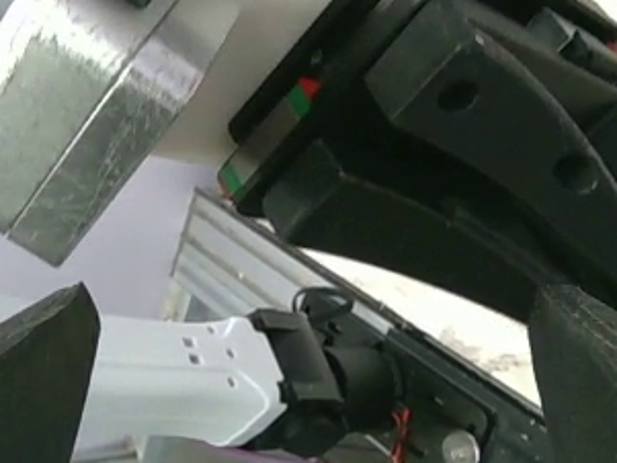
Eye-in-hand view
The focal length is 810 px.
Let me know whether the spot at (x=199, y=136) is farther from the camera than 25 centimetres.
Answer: No
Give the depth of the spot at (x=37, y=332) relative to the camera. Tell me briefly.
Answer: That's 12.4 centimetres.
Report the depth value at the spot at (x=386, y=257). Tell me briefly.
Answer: It's roughly 16.3 centimetres from the lens.
